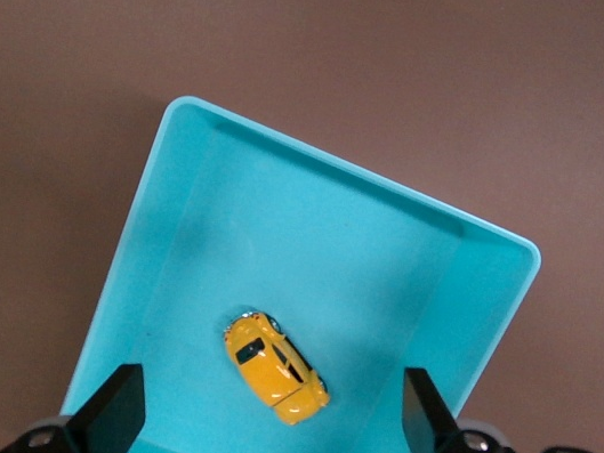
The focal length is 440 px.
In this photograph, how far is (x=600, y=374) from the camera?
1.290 feet

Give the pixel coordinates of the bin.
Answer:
(327, 163)

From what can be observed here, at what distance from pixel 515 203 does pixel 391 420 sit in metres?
0.21

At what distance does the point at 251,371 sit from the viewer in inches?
14.12

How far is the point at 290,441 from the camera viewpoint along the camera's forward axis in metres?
0.41

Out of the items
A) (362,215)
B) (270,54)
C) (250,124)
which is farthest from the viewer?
(362,215)

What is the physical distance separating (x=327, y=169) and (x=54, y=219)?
0.23 meters

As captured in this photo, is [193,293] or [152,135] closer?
[152,135]

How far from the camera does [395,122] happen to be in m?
0.35

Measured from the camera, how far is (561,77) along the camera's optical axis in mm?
338

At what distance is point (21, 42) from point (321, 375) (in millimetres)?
363

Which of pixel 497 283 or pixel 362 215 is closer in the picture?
pixel 497 283

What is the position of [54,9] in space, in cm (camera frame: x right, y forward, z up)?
(-18.7, 32.8, 16.4)

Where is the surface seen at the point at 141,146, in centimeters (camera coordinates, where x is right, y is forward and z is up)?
(-12.8, 35.1, 6.4)

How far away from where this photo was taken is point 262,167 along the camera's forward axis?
13.96 inches

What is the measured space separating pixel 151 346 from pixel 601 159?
16.12 inches

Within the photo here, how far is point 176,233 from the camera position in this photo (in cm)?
36.7

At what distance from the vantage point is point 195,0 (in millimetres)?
327
